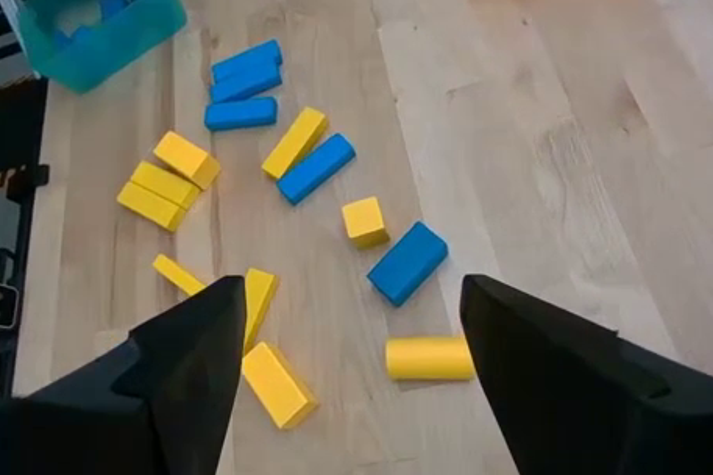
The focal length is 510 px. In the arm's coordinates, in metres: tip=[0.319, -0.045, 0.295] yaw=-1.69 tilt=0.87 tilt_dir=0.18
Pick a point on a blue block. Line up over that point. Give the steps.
Blue block: pixel (420, 250)
Going straight down, the gripper lands at: (457, 408)
Offset right in the picture ≈ -0.012 m
Offset up in the picture ≈ 0.111 m
Picture right, in the arm's axes = (cos(yaw), sin(yaw)) = (cos(-1.69), sin(-1.69)) = (-0.119, -0.993)
Picture up, in the arm's axes = (-sin(yaw), cos(yaw)) = (0.993, -0.119)
Move = offset right * picture right + offset up * picture up = -0.012 * (-0.119, -0.993) + 0.111 * (0.993, -0.119) = (0.112, -0.001) m
Target = tip + move = (0.319, -0.045) + (0.112, -0.001) = (0.431, -0.046) m
Length of the move = sqrt(0.112^2 + (-0.001)^2) = 0.112 m
Lined up before the move (within 0.02 m)? 0.112 >= 0.02, so no
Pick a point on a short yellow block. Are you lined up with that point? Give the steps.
Short yellow block: pixel (177, 150)
Going straight down, the gripper lands at: (457, 408)
Offset right in the picture ≈ -0.237 m
Offset up in the picture ≈ 0.239 m
Picture right, in the arm's axes = (cos(yaw), sin(yaw)) = (cos(-1.69), sin(-1.69)) = (-0.119, -0.993)
Picture up, in the arm's axes = (-sin(yaw), cos(yaw)) = (0.993, -0.119)
Move = offset right * picture right + offset up * picture up = -0.237 * (-0.119, -0.993) + 0.239 * (0.993, -0.119) = (0.266, 0.207) m
Target = tip + move = (0.319, -0.045) + (0.266, 0.207) = (0.585, 0.162) m
Length of the move = sqrt(0.266^2 + 0.207^2) = 0.337 m
Lined up (within 0.02 m)? 0.337 >= 0.02, so no
